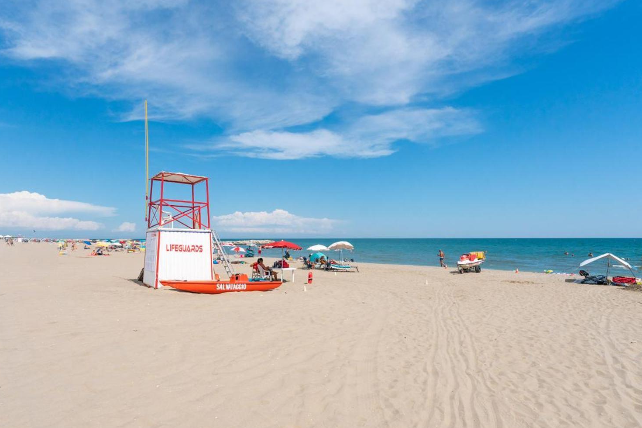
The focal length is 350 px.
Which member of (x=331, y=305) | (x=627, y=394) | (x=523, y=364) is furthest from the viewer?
(x=331, y=305)

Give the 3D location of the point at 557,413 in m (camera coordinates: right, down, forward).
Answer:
(3.62, 3.10, 5.37)

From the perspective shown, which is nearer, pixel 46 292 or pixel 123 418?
pixel 123 418

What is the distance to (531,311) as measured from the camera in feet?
43.6

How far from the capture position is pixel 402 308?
13.2m

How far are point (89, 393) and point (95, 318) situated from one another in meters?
5.06

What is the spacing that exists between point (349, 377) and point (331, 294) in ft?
32.2

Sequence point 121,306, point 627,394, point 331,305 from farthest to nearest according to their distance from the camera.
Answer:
point 331,305, point 121,306, point 627,394

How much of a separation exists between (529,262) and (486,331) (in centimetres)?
4048

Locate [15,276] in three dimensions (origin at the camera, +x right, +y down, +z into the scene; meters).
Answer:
(-16.46, 3.44, 18.02)

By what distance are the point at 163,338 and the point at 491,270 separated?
3167cm

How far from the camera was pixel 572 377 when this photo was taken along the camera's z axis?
271 inches

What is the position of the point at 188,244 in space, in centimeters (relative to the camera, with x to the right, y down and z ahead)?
(-625, 154, 1621)

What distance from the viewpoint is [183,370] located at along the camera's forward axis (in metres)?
6.10

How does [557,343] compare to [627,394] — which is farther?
[557,343]

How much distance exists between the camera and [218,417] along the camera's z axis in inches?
182

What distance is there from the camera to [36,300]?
11.4m

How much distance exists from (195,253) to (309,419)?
13.0 meters

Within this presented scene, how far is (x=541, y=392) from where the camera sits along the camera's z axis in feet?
20.0

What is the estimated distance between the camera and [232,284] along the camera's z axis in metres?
15.3

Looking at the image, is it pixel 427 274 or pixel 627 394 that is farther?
pixel 427 274

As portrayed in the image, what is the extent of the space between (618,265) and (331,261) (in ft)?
64.3

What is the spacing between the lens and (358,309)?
12.6m
